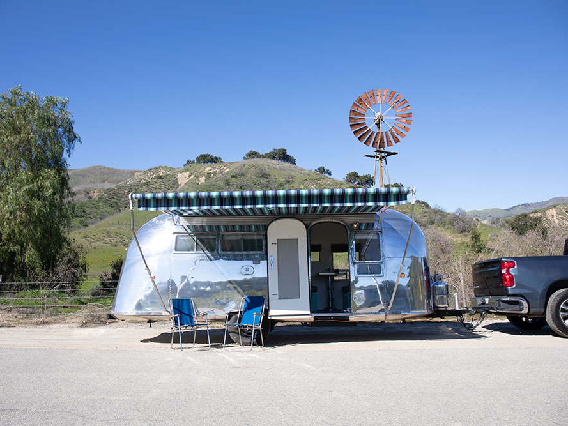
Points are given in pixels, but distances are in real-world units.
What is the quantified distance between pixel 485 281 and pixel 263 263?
4819 millimetres

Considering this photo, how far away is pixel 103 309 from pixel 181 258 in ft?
22.0

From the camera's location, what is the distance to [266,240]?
10041 mm

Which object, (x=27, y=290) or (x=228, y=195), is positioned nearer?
(x=228, y=195)

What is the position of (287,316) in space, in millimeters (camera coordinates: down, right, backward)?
(2105, 77, -9714)

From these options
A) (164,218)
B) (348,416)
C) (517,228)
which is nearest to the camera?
(348,416)

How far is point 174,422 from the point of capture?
463 cm

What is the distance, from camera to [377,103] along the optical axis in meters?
15.1

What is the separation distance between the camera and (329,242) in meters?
12.1

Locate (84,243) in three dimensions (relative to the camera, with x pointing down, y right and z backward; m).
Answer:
(2.63, -17.51, -41.48)

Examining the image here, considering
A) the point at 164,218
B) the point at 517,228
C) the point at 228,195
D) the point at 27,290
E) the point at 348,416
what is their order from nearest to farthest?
the point at 348,416
the point at 228,195
the point at 164,218
the point at 27,290
the point at 517,228

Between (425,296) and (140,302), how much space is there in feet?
19.2

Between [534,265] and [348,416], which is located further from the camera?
[534,265]

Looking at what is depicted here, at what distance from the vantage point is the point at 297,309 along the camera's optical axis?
32.4ft

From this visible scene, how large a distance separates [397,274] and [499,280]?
2037 mm

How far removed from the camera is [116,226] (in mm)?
52648

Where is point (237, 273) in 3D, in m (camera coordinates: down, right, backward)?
(1.24, -0.95, -9.85)

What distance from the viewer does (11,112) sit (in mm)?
19241

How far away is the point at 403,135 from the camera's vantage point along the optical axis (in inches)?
577

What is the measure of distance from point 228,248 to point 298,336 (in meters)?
2.79

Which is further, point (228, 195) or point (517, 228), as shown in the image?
point (517, 228)

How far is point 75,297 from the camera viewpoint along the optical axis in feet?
50.5

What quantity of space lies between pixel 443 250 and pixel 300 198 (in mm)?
12650
